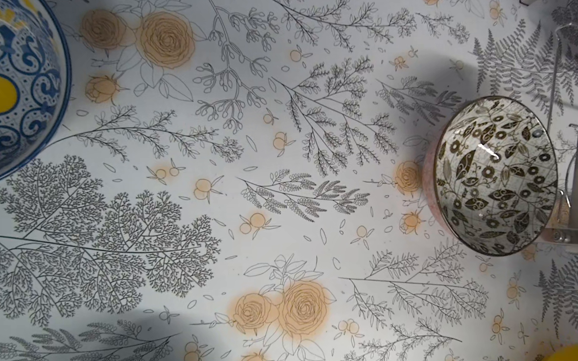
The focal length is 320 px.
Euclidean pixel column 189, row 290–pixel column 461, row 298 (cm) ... 24.4
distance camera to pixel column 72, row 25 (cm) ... 24.4
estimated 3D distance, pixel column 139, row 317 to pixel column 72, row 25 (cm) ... 19.8
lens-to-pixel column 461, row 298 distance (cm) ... 28.6
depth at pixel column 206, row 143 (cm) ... 25.4
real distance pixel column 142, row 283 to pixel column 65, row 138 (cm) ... 10.8
